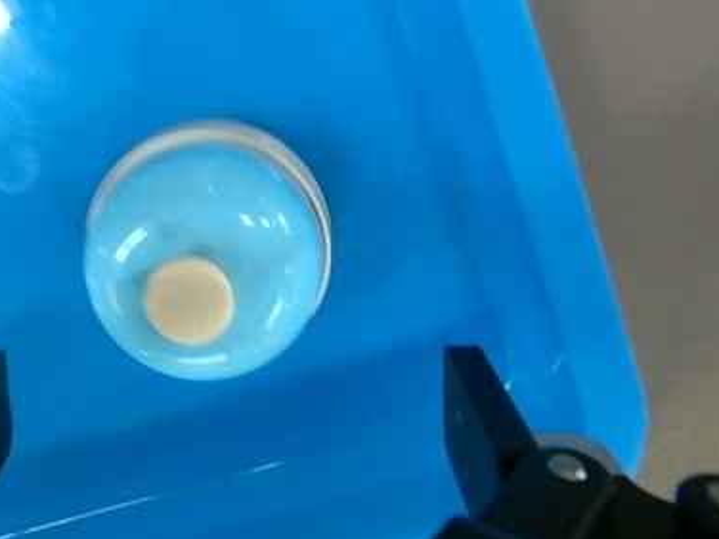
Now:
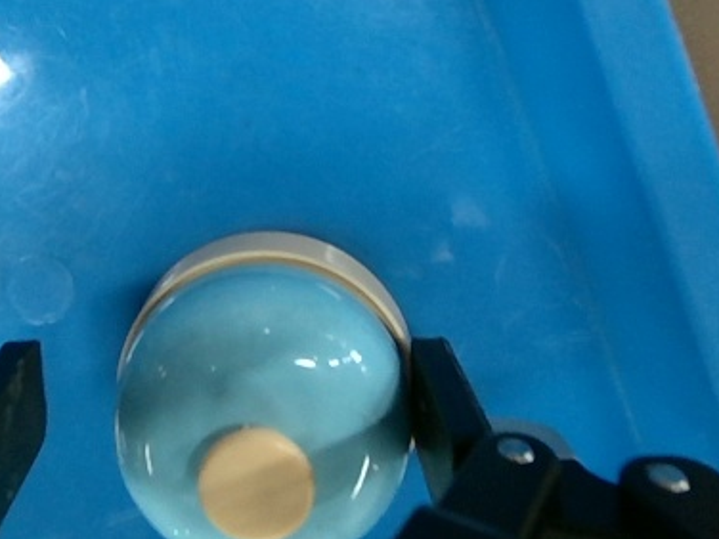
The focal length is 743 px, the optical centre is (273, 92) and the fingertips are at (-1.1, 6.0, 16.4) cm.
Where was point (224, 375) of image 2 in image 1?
[171, 224]
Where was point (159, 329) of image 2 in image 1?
[121, 192]
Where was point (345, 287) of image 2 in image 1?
[273, 165]
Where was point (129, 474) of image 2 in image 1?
[94, 302]
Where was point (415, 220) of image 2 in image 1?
[338, 130]
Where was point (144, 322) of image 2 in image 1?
[108, 185]
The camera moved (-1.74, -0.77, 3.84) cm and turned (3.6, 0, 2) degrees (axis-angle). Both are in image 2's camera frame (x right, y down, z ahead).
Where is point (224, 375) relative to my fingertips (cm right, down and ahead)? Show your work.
Match in image 1: (171, 224)
Lens distortion: small
Corrected for the turn = (171, 224) rotated by (-3.6, 0, -2) degrees = (175, 276)
Disparity in y = 276 − 375 = -99 px
Pixels from centre = 276 − 92 = 184 px
Depth = (focal length × move down − pixels from centre × move ahead) ÷ disparity = (743 × (-0.77) − 184 × 3.84) ÷ (-99) = (-572.11 − 706.56) ÷ (-99) = -1278.67 ÷ (-99) = 12.9 cm
Right of the camera = (x − centre x) × depth ÷ focal length = (224 − 273) × 12.9 ÷ 743 = -0.9 cm
Down from the camera = (y − centre y) × depth ÷ focal length = (375 − 92) × 12.9 ÷ 743 = 4.9 cm
Offset = (right, down, depth) − fingertips = (-0.9, 4.9, 12.9) − (-1.1, 6.0, 16.4) = (0.2, -1.1, -3.5) cm
Would the fingertips close on that exact spot? maybe
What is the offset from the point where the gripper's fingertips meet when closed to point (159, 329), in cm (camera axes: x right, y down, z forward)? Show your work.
Match in image 1: (121, 192)
Lens distortion: small
Corrected for the turn = (121, 192) rotated by (-3.6, 0, -2) degrees = (124, 245)
Disparity in y = 245 − 329 = -84 px
Pixels from centre = 245 − 92 = 153 px
Depth = (focal length × move down − pixels from centre × move ahead) ÷ disparity = (743 × (-0.77) − 153 × 3.84) ÷ (-84) = (-572.11 − 587.52) ÷ (-84) = -1159.63 ÷ (-84) = 13.8 cm
Right of the camera = (x − centre x) × depth ÷ focal length = (159 − 273) × 13.8 ÷ 743 = -2.1 cm
Down from the camera = (y − centre y) × depth ÷ focal length = (329 − 92) × 13.8 ÷ 743 = 4.4 cm
Offset = (right, down, depth) − fingertips = (-2.1, 4.4, 13.8) − (-1.1, 6.0, 16.4) = (-1.0, -1.6, -2.6) cm
Would the fingertips close on that exact spot? no
